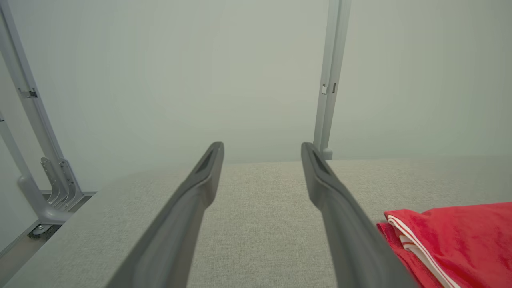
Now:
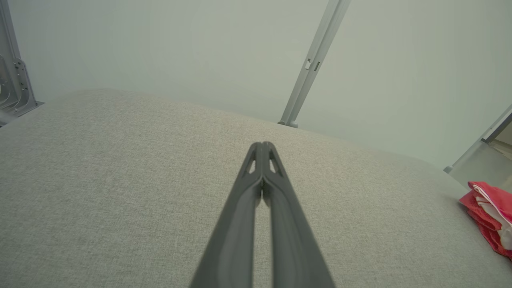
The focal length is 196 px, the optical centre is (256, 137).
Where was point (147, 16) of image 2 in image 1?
[163, 92]
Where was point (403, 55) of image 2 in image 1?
[423, 48]
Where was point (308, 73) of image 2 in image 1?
[327, 98]
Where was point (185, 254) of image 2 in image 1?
out of view
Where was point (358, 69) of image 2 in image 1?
[378, 77]
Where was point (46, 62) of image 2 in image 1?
[85, 155]
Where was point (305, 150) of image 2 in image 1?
[354, 189]
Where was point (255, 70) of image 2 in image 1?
[273, 110]
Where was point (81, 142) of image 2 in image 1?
[118, 246]
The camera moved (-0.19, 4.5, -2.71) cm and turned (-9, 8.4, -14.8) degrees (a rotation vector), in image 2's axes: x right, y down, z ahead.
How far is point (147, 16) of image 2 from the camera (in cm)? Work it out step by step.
Match in image 1: (163, 92)
Lens distortion: small
Corrected for the turn = (163, 92) rotated by (9, -8.4, 14.8) degrees = (139, 23)
Disparity in x = 139 - 147 = -8 px, too small to triangulate
Estimated depth: about 59.8 cm
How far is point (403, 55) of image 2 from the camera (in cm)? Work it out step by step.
Match in image 1: (423, 48)
Lens distortion: too large to triangulate
Estimated depth: about 71.1 cm
